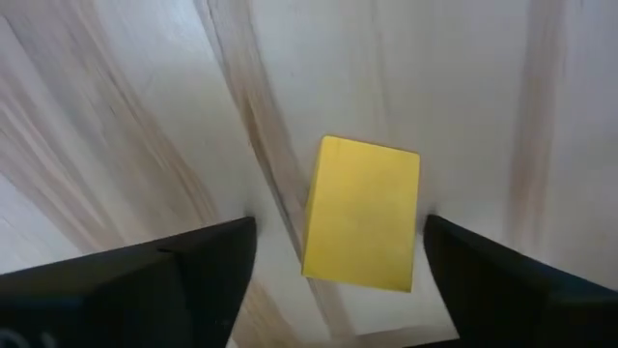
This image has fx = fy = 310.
depth to the yellow block: 4 inches
